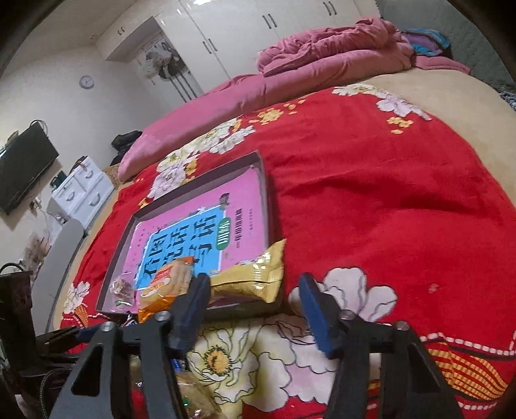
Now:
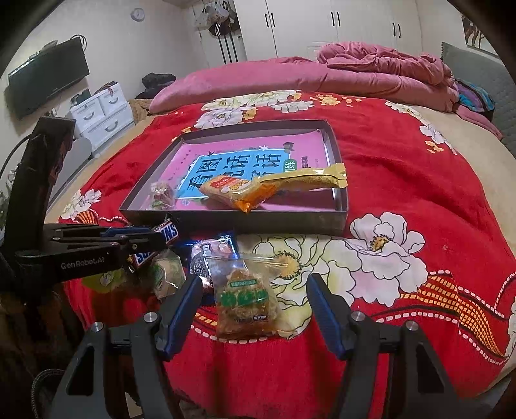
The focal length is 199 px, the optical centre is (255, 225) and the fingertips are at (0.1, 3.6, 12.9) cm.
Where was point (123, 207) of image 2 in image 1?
[98, 308]
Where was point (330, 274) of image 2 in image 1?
[260, 370]
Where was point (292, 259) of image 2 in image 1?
[223, 355]
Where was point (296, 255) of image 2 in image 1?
[227, 349]
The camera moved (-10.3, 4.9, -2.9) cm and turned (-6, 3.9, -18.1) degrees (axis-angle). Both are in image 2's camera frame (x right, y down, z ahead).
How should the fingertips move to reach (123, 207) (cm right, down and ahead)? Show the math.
In image 1: (98, 308)
Lens distortion: too large to triangulate
Estimated depth ≈ 25.1 cm
Right of the camera ≈ -20.0 cm
Down from the camera ≈ -2.7 cm
From the fingertips = (right, down, depth) - fingertips = (-20.0, -2.7, 25.1) - (0.1, 3.6, 12.9) = (-20.1, -6.3, 12.2) cm
Would closing now pinch that exact spot? no
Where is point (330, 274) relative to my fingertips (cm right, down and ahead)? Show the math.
In image 1: (260, 370)
Lens distortion: too large to triangulate
Estimated depth ≈ 16.2 cm
Right of the camera ≈ 6.5 cm
Down from the camera ≈ 4.3 cm
From the fingertips = (right, down, depth) - fingertips = (6.5, 4.3, 16.2) - (0.1, 3.6, 12.9) = (6.4, 0.7, 3.3) cm
Would closing now pinch that exact spot? no
